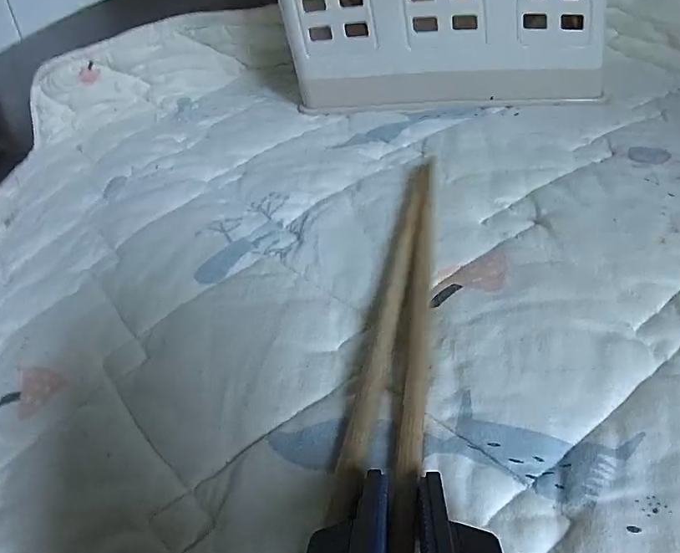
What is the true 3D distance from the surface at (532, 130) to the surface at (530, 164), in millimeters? 38 mm.
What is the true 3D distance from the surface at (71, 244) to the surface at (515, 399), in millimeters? 244 mm.
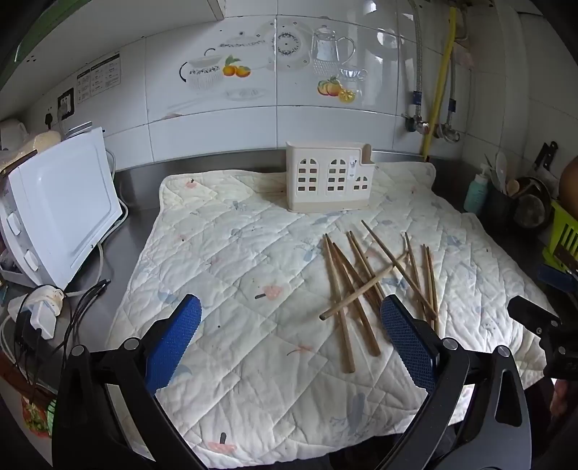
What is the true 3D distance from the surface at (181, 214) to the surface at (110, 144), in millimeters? 319 mm.
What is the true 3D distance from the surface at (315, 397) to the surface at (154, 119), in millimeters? 626 mm.
